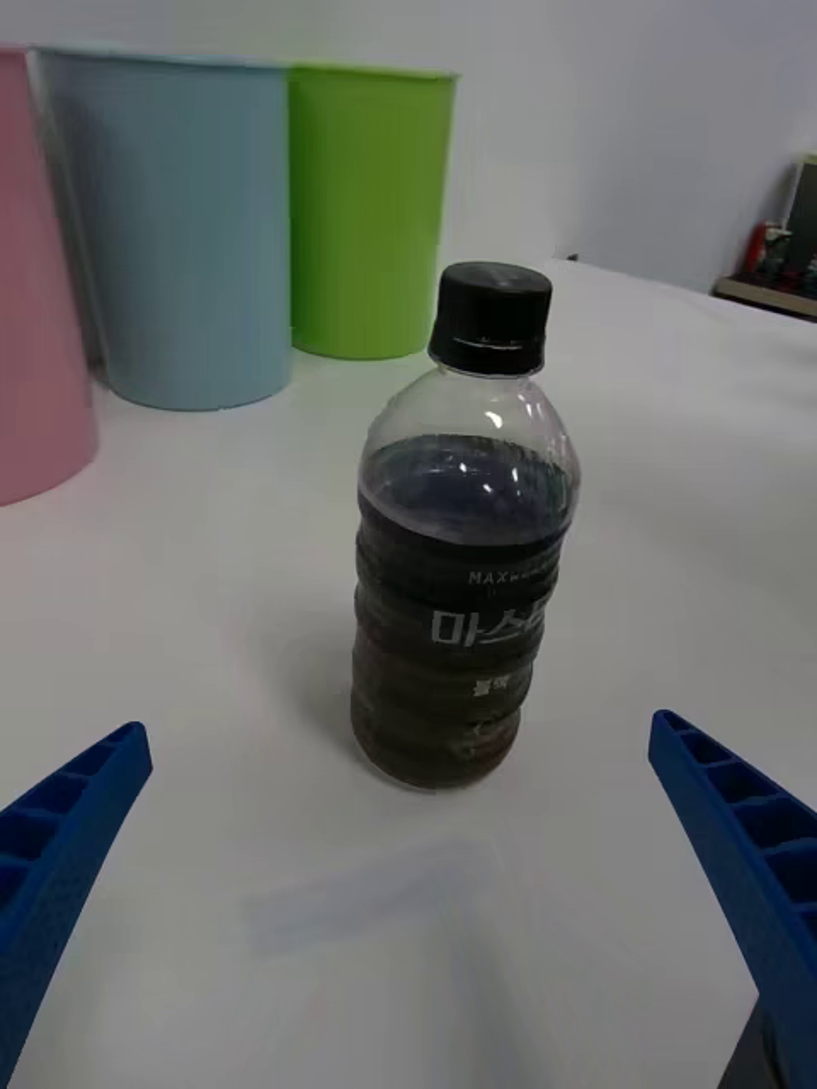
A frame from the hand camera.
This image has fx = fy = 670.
[request] If this photo were printed as a transparency, would the pink bin at (46,421) appear on the right or left when viewed face-down?
[reply] right
[request] Does the left side of the frame lie nearer to the pink bin at (46,421) than the right side does?
[reply] yes
